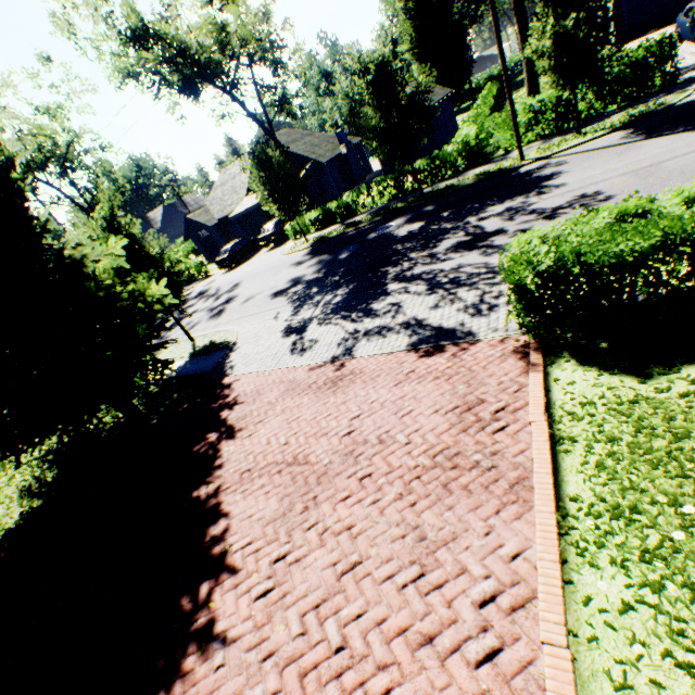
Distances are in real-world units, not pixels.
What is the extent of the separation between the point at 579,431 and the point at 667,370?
1477 mm

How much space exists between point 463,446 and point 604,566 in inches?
78.4

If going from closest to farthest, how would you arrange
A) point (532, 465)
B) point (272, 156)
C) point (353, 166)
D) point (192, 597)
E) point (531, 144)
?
1. point (532, 465)
2. point (192, 597)
3. point (531, 144)
4. point (272, 156)
5. point (353, 166)

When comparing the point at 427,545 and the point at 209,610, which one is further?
the point at 209,610

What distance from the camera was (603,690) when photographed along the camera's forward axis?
2.43 metres

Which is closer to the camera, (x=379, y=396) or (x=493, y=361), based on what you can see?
(x=493, y=361)

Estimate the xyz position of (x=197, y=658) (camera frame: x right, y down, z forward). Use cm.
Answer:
(-162, 335, 374)

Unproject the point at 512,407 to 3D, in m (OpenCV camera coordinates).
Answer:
(2.41, 0.88, 5.10)

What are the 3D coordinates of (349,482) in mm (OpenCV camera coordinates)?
(24, 1980, 5090)

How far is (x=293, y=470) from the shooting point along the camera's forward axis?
5.84m

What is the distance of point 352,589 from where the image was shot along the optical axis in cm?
371

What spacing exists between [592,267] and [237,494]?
6538 mm

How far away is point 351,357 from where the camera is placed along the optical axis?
8.72 meters

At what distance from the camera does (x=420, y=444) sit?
518 cm

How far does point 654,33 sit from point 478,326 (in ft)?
98.9

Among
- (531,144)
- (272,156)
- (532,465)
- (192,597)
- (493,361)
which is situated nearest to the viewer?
(532,465)

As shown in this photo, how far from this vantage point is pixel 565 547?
3.30 m

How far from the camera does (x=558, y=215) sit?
9883 mm

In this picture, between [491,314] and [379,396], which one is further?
[491,314]

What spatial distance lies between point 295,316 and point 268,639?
10182mm

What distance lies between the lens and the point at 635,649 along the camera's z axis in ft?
8.11

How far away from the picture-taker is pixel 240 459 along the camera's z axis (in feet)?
22.2

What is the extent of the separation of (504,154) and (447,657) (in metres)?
21.7
